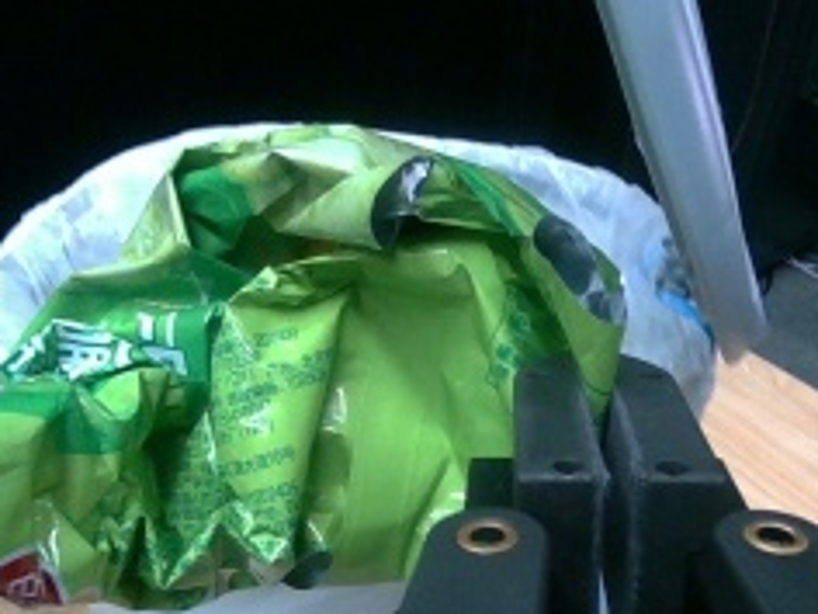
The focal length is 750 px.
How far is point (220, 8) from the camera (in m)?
1.329
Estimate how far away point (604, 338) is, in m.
0.102
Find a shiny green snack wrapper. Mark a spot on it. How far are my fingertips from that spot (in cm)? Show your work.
Where the fingertips would meet: at (570, 442), depth ≈ 11.2 cm
Shiny green snack wrapper: at (244, 414), depth ≈ 9.7 cm
Ahead = object depth − fingertip depth = 9.7 − 11.2 = -1.5 cm
Right of the fingertips ≈ -4.3 cm
Down from the fingertips ≈ -0.5 cm
Straight-line distance = √(ahead² + right² + down²) = √((-1.5)² + (-4.3)² + (-0.5)²) = 4.6 cm
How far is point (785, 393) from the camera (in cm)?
61.4
